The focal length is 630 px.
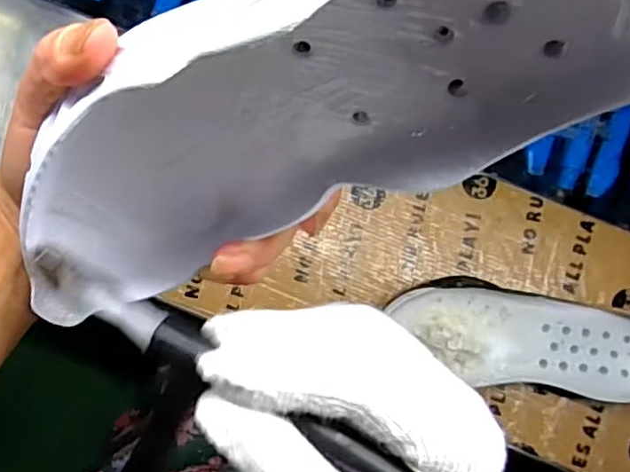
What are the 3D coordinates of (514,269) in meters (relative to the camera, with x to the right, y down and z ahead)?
(0.185, 0.031, 0.636)

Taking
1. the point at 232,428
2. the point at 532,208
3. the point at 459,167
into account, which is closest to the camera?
the point at 459,167

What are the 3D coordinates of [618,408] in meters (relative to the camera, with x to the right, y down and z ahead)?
(0.273, 0.157, 0.629)

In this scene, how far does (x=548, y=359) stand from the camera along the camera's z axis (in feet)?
2.007

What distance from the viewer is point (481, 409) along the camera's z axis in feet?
0.761

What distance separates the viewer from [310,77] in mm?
179

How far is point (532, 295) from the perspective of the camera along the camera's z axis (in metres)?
0.614

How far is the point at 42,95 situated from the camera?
20.4 cm

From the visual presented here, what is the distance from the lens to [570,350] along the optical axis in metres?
0.612

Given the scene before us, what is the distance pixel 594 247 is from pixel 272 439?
0.514m

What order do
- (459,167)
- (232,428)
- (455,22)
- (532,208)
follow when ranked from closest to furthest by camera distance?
(455,22) → (459,167) → (232,428) → (532,208)

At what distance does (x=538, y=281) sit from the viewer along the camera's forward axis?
637 millimetres

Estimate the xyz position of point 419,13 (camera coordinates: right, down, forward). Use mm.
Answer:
(25, -55, 160)

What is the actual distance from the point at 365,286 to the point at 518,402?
0.176 m

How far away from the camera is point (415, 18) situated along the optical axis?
6.37 inches

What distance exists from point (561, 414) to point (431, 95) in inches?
20.83

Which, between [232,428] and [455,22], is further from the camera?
[232,428]

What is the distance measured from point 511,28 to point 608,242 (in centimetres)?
53.0

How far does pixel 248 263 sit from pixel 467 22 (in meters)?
0.117

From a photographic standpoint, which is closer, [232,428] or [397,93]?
[397,93]

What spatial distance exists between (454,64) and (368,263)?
453mm

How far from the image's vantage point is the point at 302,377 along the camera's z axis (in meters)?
0.204

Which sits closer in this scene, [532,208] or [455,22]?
[455,22]
